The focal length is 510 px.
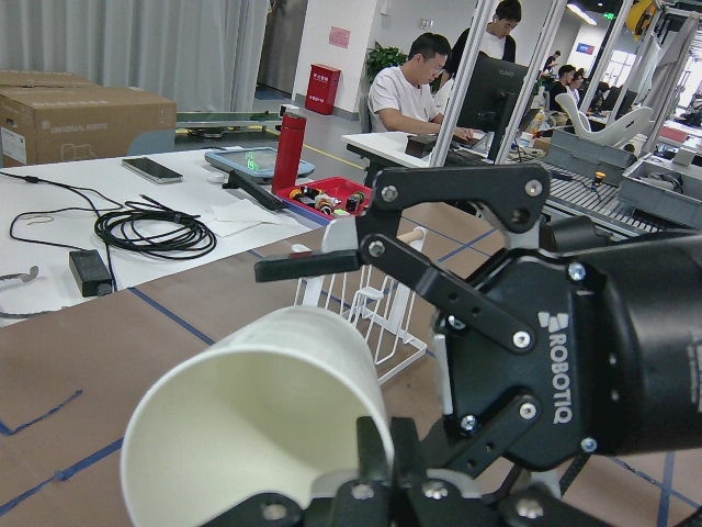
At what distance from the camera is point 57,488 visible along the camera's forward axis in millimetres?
442

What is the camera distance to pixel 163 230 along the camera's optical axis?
3.500ft

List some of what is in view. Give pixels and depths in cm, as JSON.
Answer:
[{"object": "cup", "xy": [252, 428], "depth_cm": 20.6}]

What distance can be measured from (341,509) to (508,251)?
0.109 m

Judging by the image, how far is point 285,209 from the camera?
1.307 metres

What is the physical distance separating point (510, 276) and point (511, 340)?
0.072 ft

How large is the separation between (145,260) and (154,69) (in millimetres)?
3415

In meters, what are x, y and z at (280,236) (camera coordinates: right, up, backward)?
(-0.170, 0.067, -1.178)

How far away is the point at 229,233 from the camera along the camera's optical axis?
113.3cm

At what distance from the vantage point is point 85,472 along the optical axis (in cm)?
46.2

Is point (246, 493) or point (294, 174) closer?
point (246, 493)

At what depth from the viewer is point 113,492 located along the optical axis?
451 millimetres

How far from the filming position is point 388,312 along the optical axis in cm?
83.6

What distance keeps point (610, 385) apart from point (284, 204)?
118.2cm

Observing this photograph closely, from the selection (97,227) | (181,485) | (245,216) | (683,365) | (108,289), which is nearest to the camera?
(683,365)

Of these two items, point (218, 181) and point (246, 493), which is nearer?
point (246, 493)

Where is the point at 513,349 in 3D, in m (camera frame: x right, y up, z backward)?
(0.054, -0.028, -0.172)

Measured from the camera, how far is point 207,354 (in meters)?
0.157
